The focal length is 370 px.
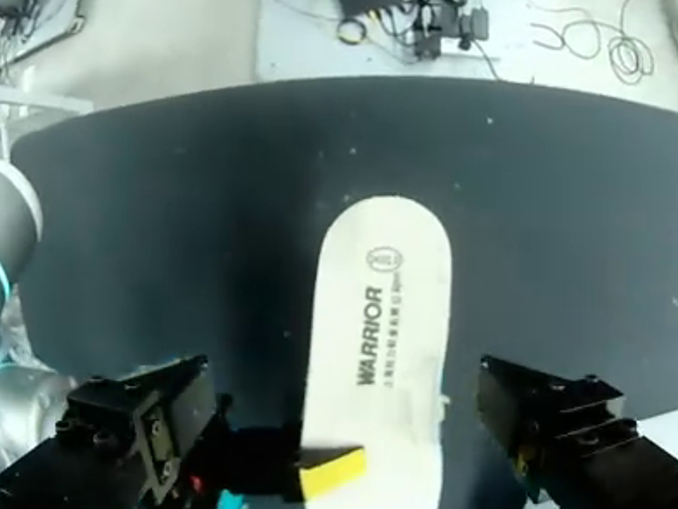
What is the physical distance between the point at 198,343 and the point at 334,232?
0.28 meters

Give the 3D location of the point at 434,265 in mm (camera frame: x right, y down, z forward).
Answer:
(46, 6, 173)

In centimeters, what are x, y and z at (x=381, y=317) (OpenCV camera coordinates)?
(2.1, 3.1, 17.6)

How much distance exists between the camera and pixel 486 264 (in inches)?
12.24

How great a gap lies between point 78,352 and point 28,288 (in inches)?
5.73

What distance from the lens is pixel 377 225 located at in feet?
0.57

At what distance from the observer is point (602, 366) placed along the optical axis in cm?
30.7

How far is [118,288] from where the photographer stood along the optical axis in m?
0.39

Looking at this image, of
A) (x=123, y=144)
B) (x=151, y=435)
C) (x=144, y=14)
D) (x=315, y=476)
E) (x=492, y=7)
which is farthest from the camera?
(x=144, y=14)

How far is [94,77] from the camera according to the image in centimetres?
113.8

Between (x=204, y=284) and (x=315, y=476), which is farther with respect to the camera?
(x=204, y=284)

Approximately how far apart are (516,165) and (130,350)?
0.48 meters

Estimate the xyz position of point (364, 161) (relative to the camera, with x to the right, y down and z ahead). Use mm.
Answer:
(22, -81, 313)

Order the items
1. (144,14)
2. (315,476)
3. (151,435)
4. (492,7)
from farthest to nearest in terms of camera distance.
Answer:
(144,14)
(492,7)
(315,476)
(151,435)

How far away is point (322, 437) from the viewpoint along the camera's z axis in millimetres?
182

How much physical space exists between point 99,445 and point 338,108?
30.8 cm

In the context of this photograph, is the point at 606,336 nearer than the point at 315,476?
No

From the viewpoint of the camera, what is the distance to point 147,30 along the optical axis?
106.1 cm

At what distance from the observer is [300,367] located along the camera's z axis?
0.36 meters

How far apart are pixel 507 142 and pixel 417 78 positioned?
0.10 meters

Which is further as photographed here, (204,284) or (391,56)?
(391,56)

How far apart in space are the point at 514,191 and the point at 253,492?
303mm

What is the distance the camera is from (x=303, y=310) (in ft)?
1.14
